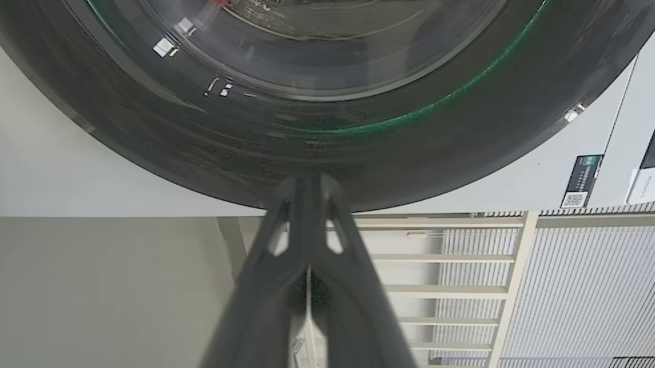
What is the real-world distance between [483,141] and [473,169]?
0.079ft

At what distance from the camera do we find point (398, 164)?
1.323 feet

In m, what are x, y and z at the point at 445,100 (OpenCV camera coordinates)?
(0.090, -0.064, 0.380)

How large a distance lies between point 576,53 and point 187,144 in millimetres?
296

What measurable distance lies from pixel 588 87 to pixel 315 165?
20.8cm

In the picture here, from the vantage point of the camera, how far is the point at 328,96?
15.70 inches

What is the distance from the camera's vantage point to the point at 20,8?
31.4cm

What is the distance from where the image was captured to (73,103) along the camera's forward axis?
359 millimetres

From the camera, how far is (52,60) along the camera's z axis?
33.8cm

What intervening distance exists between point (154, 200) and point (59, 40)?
198 millimetres

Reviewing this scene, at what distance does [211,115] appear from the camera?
1.269 feet

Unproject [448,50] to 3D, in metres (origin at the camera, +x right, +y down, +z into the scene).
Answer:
(0.092, -0.102, 0.371)

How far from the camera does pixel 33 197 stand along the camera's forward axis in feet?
1.60

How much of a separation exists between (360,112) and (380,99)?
0.02 m

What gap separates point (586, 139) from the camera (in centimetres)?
44.4

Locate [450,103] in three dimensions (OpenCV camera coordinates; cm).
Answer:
(9.4, -6.2, 38.0)

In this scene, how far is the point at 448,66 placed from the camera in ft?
1.23
